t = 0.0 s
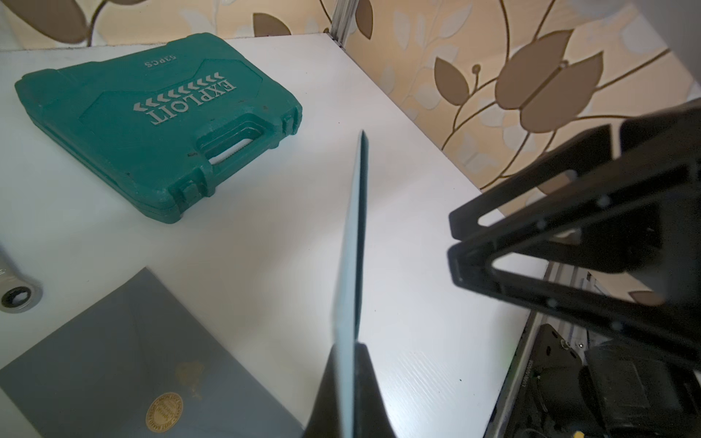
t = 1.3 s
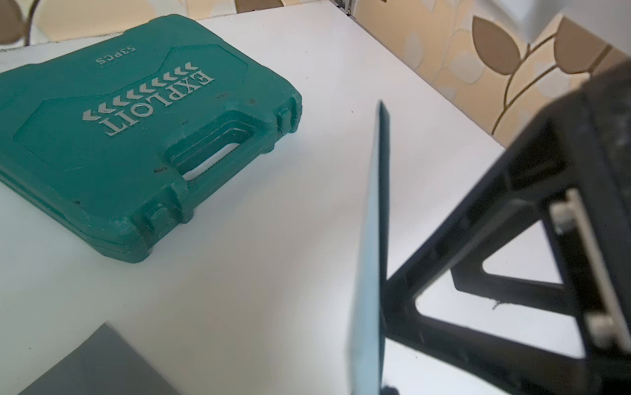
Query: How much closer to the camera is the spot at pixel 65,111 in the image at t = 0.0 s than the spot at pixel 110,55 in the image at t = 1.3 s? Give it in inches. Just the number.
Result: 5.3
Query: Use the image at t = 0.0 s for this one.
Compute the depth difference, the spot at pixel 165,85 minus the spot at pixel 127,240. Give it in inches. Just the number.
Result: 1.8
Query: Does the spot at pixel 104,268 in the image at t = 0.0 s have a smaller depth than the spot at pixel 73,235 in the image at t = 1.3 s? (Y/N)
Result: Y
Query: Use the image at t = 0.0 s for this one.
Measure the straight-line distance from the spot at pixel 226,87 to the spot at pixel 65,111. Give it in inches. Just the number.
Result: 6.3
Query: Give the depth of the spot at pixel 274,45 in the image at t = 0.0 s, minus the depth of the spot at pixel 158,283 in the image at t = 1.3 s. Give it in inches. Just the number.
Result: 8.6
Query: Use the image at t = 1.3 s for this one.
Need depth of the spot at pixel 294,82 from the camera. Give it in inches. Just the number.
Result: 19.5
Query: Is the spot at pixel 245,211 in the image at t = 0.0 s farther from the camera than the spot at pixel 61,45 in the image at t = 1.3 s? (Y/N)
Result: N
